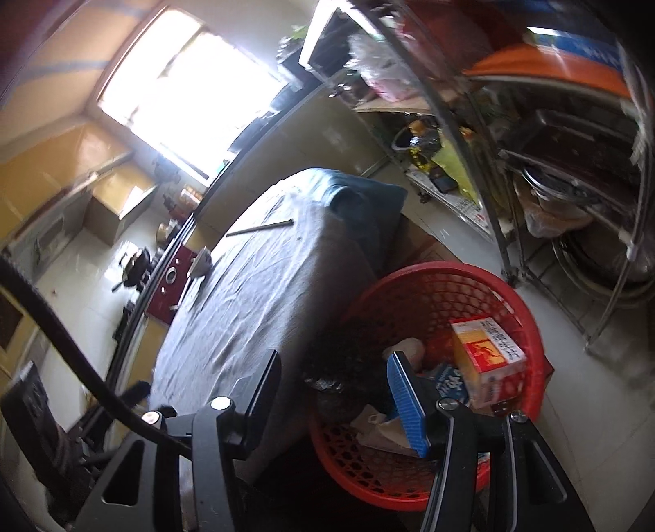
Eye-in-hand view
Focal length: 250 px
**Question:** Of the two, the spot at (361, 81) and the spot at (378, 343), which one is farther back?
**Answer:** spot at (361, 81)

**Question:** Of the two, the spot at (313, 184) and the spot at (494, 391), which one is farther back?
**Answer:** spot at (313, 184)

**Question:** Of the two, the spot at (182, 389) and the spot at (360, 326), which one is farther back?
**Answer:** spot at (182, 389)

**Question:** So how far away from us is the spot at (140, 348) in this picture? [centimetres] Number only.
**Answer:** 80.1

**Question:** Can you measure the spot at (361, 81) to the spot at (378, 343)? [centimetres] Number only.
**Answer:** 85.7

